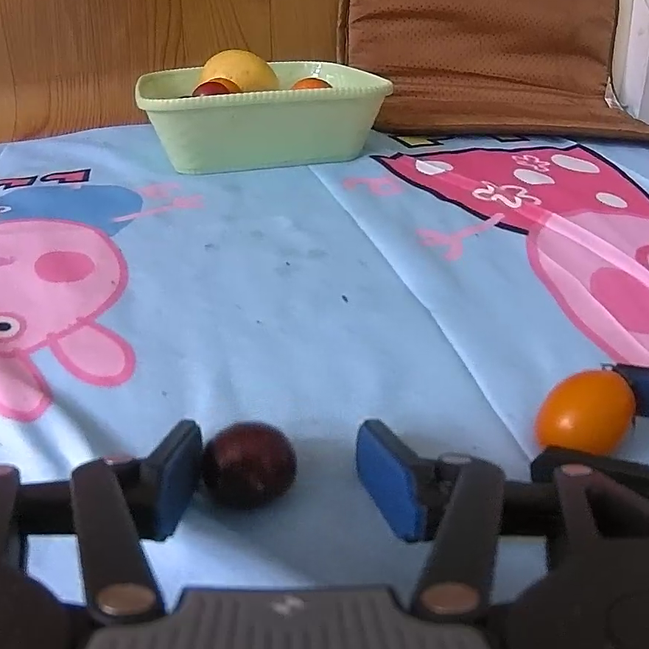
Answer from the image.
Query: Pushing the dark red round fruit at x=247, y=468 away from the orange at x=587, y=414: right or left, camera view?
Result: Left
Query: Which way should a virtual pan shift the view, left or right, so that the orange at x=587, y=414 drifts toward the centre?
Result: Right
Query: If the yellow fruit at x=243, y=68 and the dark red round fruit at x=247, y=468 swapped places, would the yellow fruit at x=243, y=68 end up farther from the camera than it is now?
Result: No
